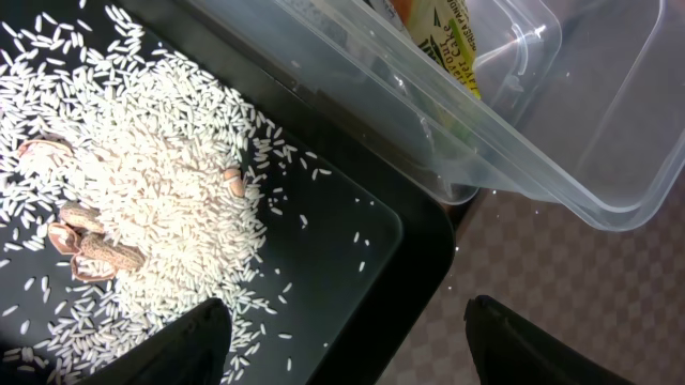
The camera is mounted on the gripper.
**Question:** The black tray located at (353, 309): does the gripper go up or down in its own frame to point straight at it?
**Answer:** Down

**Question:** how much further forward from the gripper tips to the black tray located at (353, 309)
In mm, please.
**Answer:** 82 mm

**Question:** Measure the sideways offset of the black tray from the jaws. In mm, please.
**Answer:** Right: 6 mm

